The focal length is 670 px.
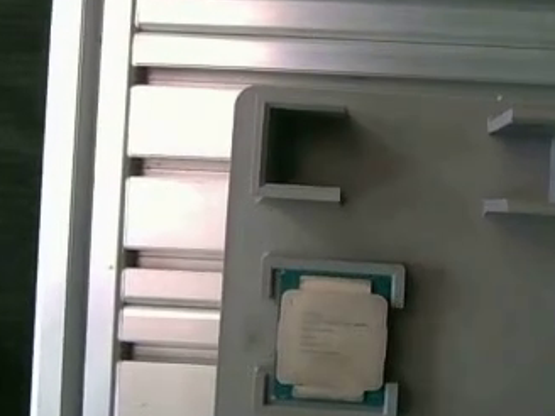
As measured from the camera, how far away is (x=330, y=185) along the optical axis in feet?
0.929

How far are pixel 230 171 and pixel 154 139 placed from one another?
38 millimetres

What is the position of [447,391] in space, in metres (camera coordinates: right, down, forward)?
(0.071, 0.077, 0.279)

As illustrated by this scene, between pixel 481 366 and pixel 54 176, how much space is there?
200 millimetres

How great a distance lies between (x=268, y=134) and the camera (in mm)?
250

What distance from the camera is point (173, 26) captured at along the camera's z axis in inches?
11.71

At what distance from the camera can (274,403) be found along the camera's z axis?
276mm

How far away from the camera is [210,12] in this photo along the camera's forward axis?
11.60 inches

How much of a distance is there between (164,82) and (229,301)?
10.0 cm

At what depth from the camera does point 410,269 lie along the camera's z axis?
280 millimetres

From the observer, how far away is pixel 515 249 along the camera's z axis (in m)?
0.276

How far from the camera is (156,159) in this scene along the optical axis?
301 mm

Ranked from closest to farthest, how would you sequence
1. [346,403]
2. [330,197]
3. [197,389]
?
1. [330,197]
2. [346,403]
3. [197,389]

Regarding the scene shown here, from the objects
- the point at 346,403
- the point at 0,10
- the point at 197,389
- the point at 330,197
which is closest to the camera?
the point at 330,197

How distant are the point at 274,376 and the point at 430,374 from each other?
0.214ft

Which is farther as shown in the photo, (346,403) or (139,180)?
(139,180)

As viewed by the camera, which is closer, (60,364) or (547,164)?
(547,164)

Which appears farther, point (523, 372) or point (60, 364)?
point (60, 364)

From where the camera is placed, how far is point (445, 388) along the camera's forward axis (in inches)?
11.00

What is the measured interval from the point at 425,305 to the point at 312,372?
5.5cm

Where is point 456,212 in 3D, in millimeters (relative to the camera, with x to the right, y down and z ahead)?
(75, 2, 279)

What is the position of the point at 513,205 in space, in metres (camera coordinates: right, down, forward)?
(0.086, -0.001, 0.239)

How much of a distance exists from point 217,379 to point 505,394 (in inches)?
4.76
